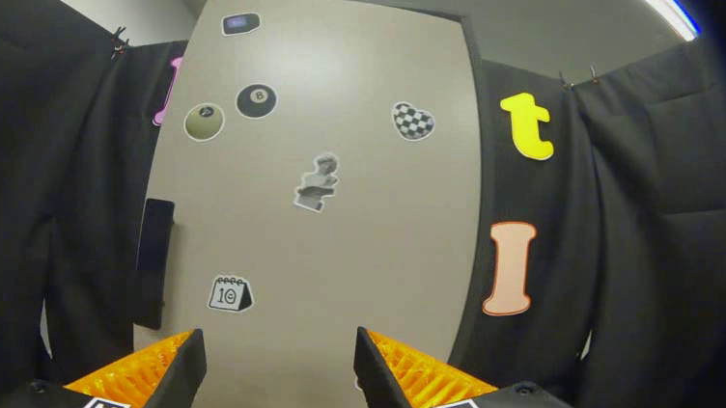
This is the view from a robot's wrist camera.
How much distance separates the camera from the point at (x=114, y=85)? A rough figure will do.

71 centimetres

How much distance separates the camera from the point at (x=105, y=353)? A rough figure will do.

58 centimetres

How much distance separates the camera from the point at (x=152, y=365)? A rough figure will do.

8 centimetres

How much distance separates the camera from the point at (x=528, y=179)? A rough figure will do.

92 centimetres

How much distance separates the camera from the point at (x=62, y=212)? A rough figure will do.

60 centimetres

